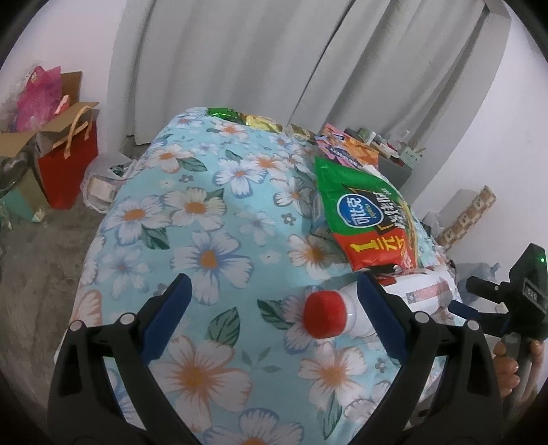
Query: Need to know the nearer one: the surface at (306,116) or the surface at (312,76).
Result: the surface at (312,76)
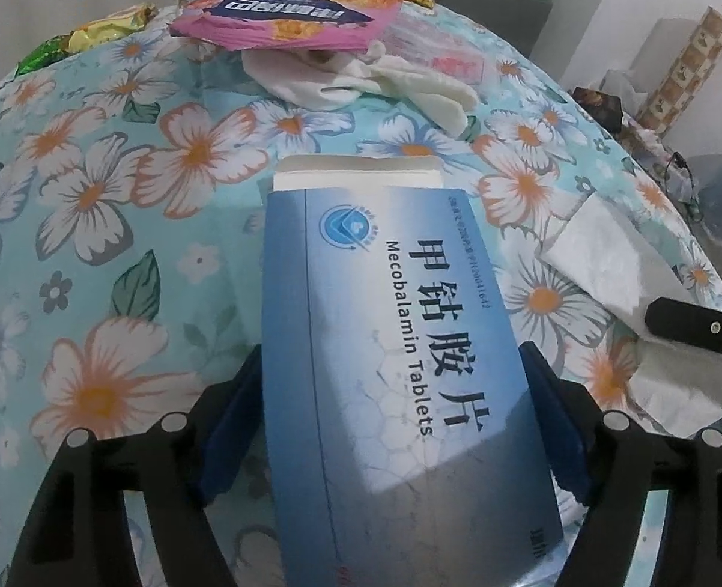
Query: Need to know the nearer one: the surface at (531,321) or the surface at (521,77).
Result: the surface at (531,321)
